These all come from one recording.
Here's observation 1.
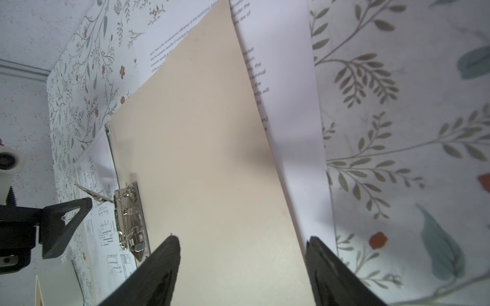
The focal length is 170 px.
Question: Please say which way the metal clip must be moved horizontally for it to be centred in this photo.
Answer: right

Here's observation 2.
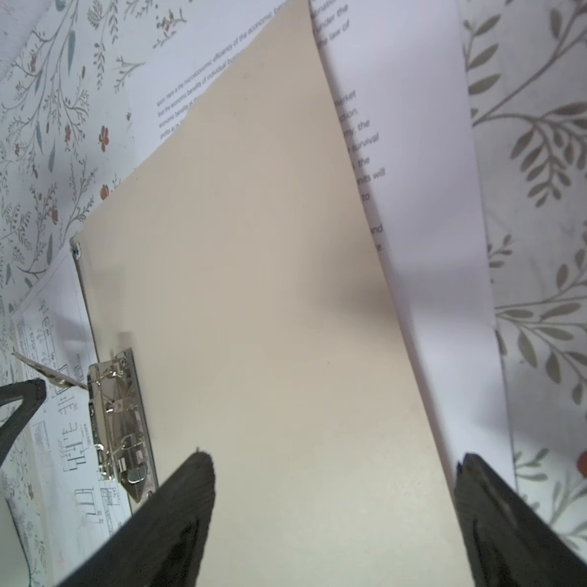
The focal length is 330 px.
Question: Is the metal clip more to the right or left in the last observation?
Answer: left

